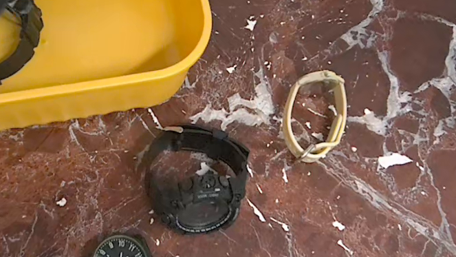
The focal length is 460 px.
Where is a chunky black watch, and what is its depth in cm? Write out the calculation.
Pixel: (198, 207)
Edges: (194, 233), (197, 126)
Span in the image = √((197 - 194)² + (233 - 126)²) = 107 px
Real span ≈ 7.3 cm
Depth = focal length × real span / span in the image = 460 × 7.3 / 107 = 31.4 cm
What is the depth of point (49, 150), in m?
0.35
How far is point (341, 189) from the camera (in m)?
0.36
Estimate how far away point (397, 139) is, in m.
0.38
